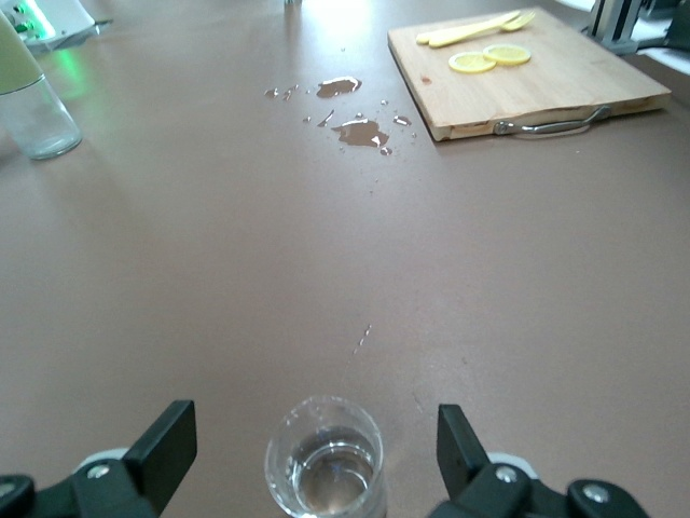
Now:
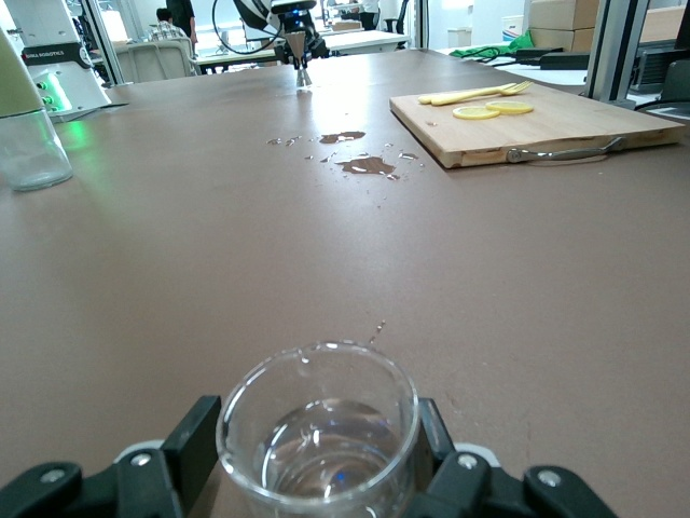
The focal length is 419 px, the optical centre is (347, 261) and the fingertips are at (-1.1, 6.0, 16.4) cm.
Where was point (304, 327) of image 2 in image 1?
[301, 328]
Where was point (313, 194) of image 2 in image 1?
[311, 173]
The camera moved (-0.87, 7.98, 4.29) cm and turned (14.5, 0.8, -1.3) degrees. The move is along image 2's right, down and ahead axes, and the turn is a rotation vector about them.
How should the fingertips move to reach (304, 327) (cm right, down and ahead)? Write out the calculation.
In image 1: (301, 328)
Lens distortion: small
Without the rotation = (301, 328) rotated by (-14.5, -0.8, 1.3) degrees = (288, 443)
Parallax in y = 443 - 327 = 116 px
Pixels from centre = 443 - 261 = 182 px
Depth = (focal length * move down - pixels from centre * move ahead) / parallax = (419 * 7.98 - 182 * 4.29) / 116 = (3343.62 - 780.78) / 116 = 2562.84 / 116 = 22.1 cm
Right of the camera = (x - centre x) * depth / focal length = (304 - 347) * 22.1 / 419 = -2.3 cm
Down from the camera = (y - centre y) * depth / focal length = (327 - 261) * 22.1 / 419 = 3.5 cm
From the fingertips = (right, down, depth) - fingertips = (-2.3, 3.5, 22.1) - (-1.1, 6.0, 16.4) = (-1.2, -2.5, 5.7) cm
Would closing now pinch that exact spot? no
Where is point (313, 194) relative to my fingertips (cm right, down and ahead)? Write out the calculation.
In image 1: (311, 173)
Lens distortion: small
Without the rotation = (311, 173) rotated by (-14.5, -0.8, 1.3) degrees = (307, 279)
Parallax in y = 279 - 194 = 85 px
Pixels from centre = 279 - 261 = 18 px
Depth = (focal length * move down - pixels from centre * move ahead) / parallax = (419 * 7.98 - 18 * 4.29) / 85 = (3343.62 - 77.22) / 85 = 3266.4 / 85 = 38.4 cm
Right of the camera = (x - centre x) * depth / focal length = (313 - 347) * 38.4 / 419 = -3.1 cm
Down from the camera = (y - centre y) * depth / focal length = (194 - 261) * 38.4 / 419 = -6.1 cm
From the fingertips = (right, down, depth) - fingertips = (-3.1, -6.1, 38.4) - (-1.1, 6.0, 16.4) = (-2.0, -12.1, 22.0) cm
Would closing now pinch that exact spot? no
